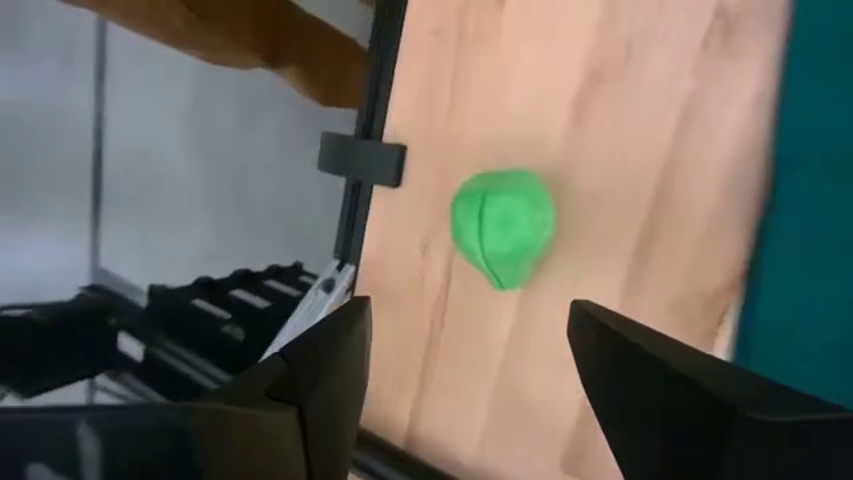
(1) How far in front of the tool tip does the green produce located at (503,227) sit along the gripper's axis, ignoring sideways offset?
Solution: 8.2 cm.
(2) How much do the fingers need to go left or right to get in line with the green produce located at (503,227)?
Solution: Right 2.4 cm.
